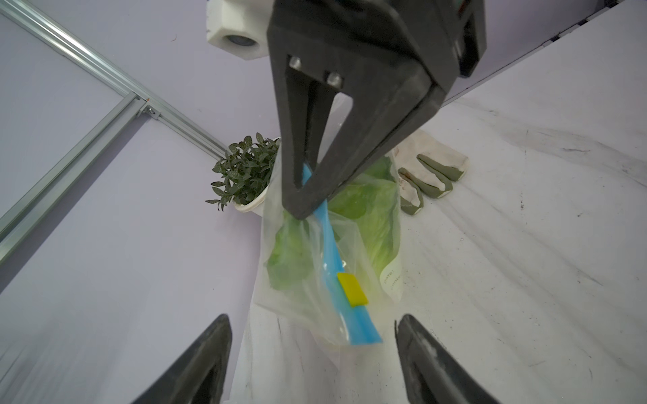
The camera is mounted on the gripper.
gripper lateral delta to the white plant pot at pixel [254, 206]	12 centimeters to the left.
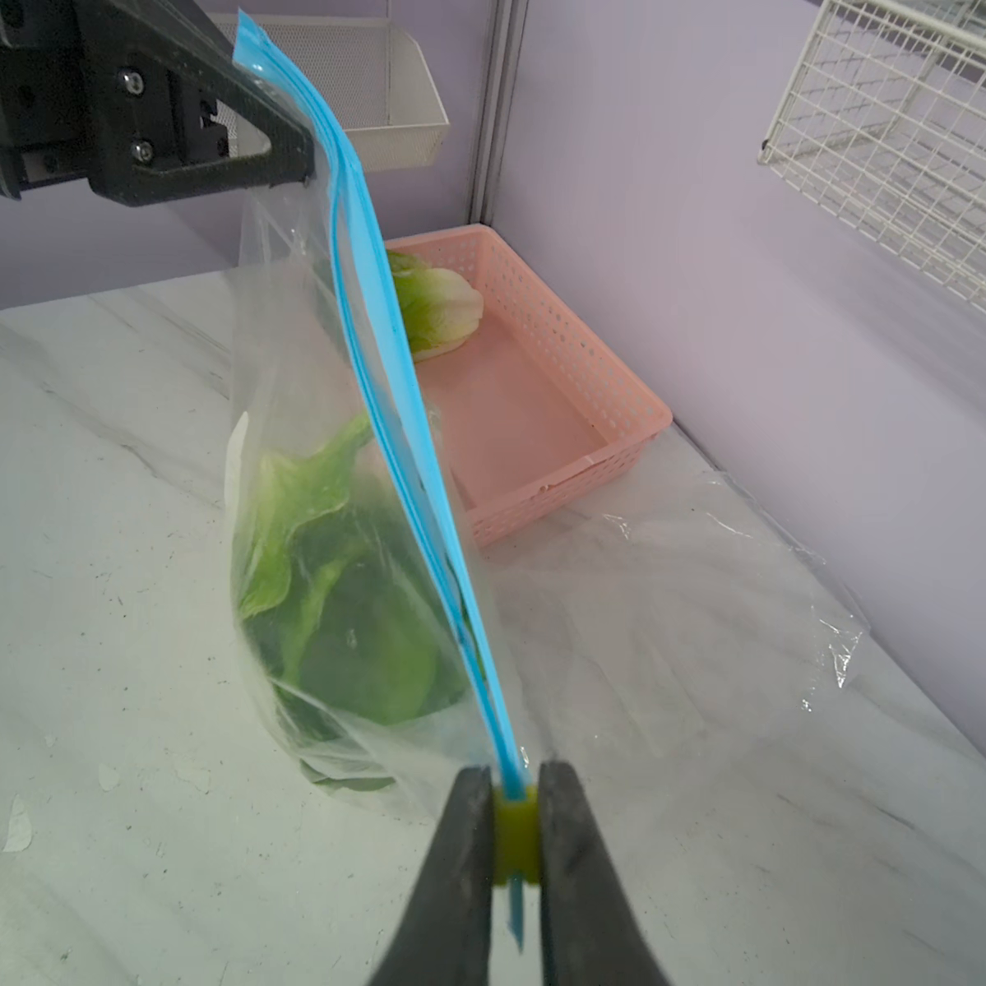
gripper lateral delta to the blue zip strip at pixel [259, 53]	10 centimeters to the left.
